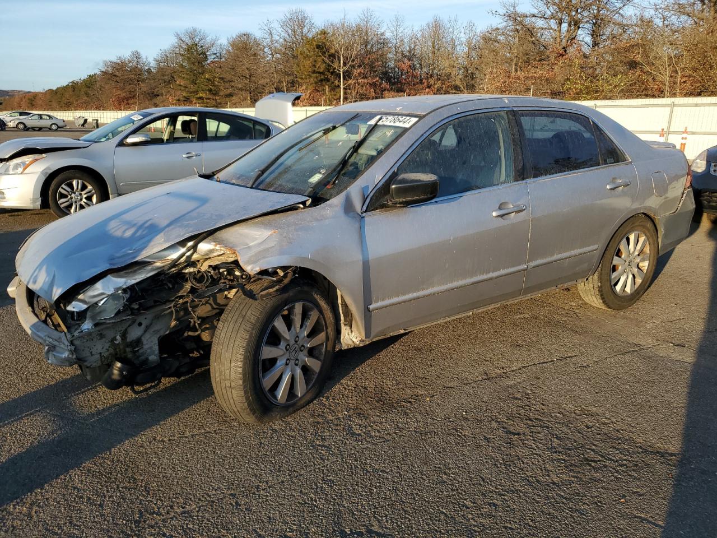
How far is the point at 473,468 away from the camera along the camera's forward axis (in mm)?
2900

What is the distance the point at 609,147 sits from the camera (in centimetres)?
474

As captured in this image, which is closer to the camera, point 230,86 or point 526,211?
point 526,211

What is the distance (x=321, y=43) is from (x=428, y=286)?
3648 cm

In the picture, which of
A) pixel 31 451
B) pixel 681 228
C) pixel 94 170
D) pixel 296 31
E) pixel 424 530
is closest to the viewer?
pixel 424 530

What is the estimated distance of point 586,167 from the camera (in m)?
4.55

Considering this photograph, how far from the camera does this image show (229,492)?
8.91 ft

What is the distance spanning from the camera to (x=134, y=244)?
126 inches

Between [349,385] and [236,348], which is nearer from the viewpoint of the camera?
[236,348]

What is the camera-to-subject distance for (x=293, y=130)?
15.1ft

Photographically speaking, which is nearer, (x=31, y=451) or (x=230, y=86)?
(x=31, y=451)

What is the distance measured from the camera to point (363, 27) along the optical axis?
38.4 metres

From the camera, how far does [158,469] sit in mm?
2871

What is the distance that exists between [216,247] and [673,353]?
3.25 meters

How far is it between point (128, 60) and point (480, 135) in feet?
210

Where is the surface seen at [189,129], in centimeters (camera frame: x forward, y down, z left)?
(863, -202, 245)

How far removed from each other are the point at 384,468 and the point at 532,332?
85.3 inches

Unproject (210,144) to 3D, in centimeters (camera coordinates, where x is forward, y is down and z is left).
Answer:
(871, -182, 216)

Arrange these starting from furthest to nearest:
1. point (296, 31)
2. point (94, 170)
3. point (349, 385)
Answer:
point (296, 31), point (94, 170), point (349, 385)

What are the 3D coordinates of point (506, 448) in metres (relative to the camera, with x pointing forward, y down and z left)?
(3.08, 0.92, -0.76)

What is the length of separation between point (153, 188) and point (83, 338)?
1721 mm

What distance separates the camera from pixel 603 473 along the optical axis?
2877mm

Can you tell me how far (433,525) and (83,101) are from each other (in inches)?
2871
